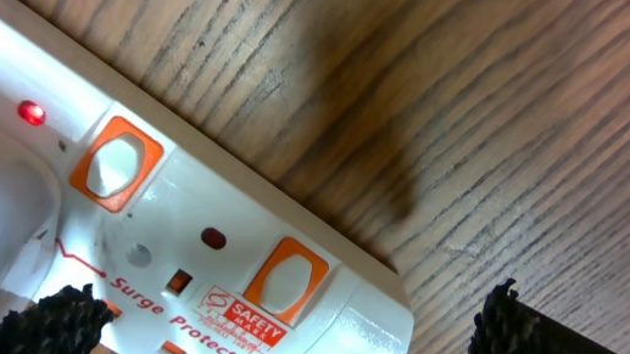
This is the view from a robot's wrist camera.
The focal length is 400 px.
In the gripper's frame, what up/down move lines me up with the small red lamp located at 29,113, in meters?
Move 0.043 m up.
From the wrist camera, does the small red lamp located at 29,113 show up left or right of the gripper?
Left, as far as I can tell.
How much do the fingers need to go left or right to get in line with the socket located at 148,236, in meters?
Best guess: 0.038 m to the left.
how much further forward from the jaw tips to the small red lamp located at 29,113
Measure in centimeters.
2.1 cm forward.
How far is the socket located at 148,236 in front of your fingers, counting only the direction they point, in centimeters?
It's 1.6 cm.
